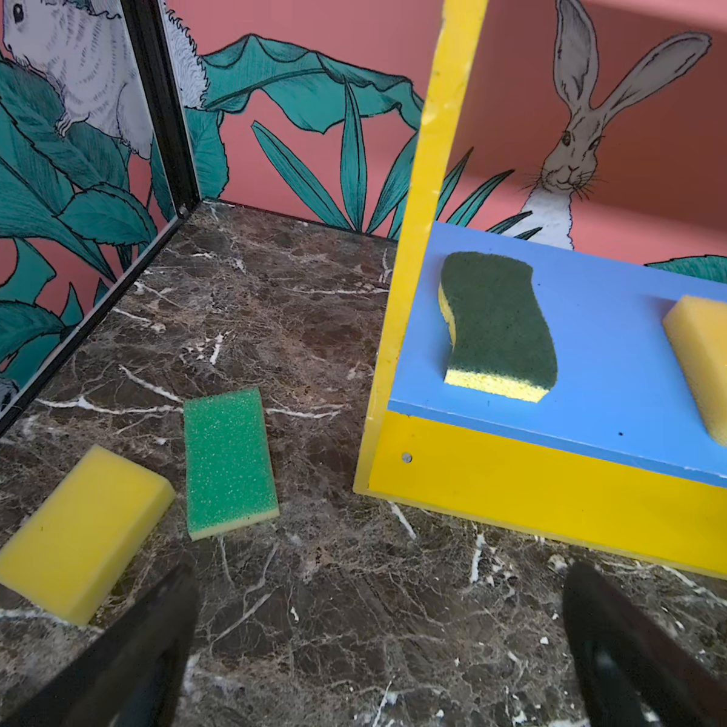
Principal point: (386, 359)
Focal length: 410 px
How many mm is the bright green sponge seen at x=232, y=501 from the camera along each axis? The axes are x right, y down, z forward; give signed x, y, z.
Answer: (-116, 114, 331)
